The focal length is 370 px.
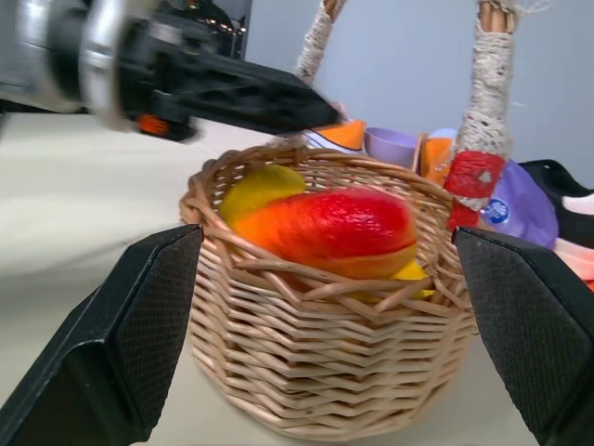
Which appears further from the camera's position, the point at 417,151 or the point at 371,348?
the point at 417,151

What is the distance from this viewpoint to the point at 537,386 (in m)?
0.067

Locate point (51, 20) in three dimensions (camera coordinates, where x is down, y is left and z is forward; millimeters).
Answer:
(-86, 103, 154)

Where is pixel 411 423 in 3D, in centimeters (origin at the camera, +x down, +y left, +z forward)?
(11.3, -6.7, 20.5)

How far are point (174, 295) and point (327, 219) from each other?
0.086 m

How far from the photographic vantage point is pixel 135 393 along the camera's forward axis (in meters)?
0.062

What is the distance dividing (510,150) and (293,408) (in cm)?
14.8

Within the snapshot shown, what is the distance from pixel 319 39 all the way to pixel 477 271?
0.217 metres

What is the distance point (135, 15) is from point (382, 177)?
21.8 centimetres

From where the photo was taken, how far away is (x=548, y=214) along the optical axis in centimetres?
38.5

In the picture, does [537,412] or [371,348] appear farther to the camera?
[371,348]

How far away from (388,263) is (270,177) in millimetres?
136

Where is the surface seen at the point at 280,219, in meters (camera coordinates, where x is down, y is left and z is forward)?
(-0.002, 0.005, 0.164)

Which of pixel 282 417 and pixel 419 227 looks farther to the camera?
pixel 419 227

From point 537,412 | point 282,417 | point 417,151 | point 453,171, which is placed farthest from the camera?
point 417,151

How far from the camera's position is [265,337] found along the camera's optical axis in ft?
0.553

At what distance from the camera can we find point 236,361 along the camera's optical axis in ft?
0.610

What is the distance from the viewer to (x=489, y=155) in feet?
0.459

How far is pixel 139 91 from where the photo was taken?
163 millimetres

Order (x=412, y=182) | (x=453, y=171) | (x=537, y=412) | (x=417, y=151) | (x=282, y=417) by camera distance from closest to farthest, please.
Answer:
(x=537, y=412), (x=453, y=171), (x=282, y=417), (x=412, y=182), (x=417, y=151)

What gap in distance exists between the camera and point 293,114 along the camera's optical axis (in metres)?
0.174

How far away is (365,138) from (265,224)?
583mm

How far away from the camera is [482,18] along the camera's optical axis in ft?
0.456
